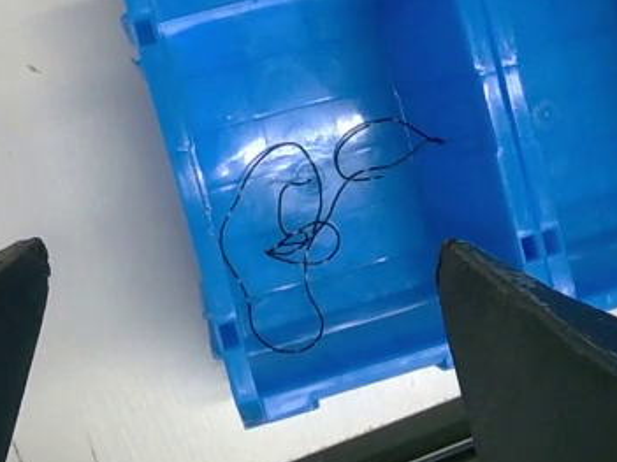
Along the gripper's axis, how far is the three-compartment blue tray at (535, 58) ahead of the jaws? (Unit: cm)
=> 23.9 centimetres
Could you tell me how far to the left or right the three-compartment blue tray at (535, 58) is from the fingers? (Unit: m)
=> 0.175 metres to the right
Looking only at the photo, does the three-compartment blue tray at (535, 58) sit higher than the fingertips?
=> yes
